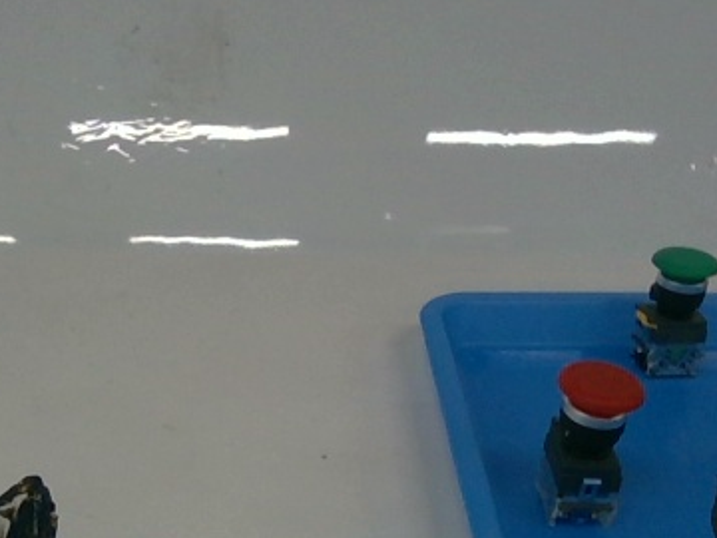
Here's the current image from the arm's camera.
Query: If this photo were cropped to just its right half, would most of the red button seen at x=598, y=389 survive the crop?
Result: yes
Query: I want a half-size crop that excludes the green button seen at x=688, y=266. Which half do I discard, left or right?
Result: right
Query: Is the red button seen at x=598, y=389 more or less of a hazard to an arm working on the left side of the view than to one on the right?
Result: less
